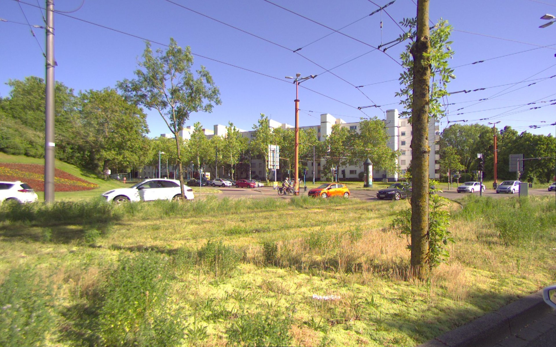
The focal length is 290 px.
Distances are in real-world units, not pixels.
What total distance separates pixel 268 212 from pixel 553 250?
7459mm

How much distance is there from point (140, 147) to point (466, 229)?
42229mm

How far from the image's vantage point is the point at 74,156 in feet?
121

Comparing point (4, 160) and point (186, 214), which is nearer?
point (186, 214)

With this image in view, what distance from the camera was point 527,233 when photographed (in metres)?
5.89

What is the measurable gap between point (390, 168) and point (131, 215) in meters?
68.1

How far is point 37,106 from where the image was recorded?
5749 cm

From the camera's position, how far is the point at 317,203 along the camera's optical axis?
15.4 metres

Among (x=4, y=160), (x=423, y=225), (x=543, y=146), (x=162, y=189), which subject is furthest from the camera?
(x=543, y=146)

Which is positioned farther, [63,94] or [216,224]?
[63,94]

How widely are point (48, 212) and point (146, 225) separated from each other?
11.6 ft

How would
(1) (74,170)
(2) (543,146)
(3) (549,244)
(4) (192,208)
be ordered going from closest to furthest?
(3) (549,244)
(4) (192,208)
(1) (74,170)
(2) (543,146)

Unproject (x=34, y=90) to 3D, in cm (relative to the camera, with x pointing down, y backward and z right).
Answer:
(-1489, -5200, -4487)

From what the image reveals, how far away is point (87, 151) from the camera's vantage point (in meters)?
38.3

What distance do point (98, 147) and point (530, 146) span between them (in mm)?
89999

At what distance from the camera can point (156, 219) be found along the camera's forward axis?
28.2 ft

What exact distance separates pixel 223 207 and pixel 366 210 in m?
6.03

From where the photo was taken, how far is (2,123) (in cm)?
3185

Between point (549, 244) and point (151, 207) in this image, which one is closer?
point (549, 244)

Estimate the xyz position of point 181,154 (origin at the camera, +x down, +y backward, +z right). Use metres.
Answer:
(-0.98, -13.93, -4.82)

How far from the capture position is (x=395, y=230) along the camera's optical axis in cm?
657

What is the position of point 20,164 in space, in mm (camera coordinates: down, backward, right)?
(-1061, -28751, -26136)

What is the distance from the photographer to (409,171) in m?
3.75
